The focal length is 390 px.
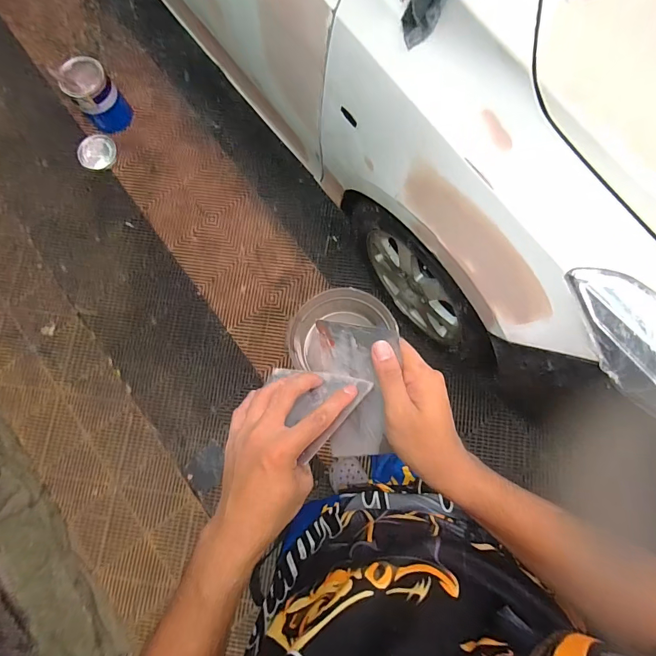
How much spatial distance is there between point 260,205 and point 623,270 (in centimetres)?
124.3

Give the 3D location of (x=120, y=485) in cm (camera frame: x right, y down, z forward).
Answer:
(-72.5, 55.2, 137.5)

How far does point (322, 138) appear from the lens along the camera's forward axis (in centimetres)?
91.3

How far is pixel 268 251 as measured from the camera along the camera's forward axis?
1503 mm

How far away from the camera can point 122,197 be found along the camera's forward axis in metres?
1.550

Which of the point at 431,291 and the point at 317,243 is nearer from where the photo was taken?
the point at 431,291

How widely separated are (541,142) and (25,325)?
1.706m

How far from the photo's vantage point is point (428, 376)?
336mm

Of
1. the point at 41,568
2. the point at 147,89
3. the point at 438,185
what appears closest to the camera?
the point at 438,185

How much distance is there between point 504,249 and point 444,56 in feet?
1.030

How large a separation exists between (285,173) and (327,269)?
15.22 inches

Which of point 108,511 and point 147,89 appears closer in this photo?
point 108,511

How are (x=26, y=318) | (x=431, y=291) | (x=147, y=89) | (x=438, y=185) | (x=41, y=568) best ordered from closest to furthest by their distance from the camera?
(x=438, y=185) → (x=431, y=291) → (x=41, y=568) → (x=26, y=318) → (x=147, y=89)

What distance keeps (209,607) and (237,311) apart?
1220mm

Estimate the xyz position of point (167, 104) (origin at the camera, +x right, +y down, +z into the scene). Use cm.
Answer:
(-65.1, -90.5, 159.0)

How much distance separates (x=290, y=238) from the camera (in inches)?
59.34

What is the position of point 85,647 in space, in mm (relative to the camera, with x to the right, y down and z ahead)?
(-793, 1044, 1287)

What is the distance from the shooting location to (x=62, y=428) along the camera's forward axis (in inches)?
55.22

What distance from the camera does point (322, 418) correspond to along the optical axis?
0.347 metres

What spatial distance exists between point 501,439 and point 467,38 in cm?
114.1

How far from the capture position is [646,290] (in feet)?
1.935

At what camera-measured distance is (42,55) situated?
157.1 centimetres
